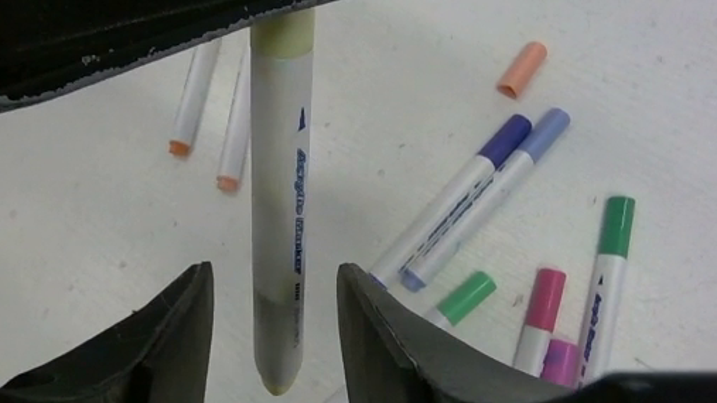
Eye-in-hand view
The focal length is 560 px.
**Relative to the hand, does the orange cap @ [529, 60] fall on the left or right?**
Right.

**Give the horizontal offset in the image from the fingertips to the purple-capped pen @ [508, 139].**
12 cm to the right.

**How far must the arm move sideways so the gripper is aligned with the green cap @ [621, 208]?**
17 cm to the right.

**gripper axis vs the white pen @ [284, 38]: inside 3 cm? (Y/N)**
N.

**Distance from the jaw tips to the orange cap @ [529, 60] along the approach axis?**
Approx. 16 cm.

